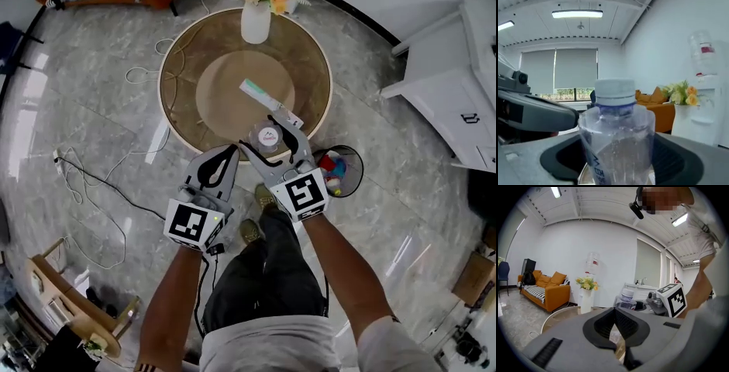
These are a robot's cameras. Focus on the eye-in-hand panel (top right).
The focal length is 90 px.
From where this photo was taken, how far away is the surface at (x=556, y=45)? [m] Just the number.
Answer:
3.130
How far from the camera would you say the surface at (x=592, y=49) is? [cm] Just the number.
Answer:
354.6
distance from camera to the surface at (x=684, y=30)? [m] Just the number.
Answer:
0.921
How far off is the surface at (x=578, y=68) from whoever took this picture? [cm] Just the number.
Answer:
344.1
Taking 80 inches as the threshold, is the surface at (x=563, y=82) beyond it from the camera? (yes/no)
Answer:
Yes
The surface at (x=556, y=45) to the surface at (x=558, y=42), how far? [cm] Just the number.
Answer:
23.0
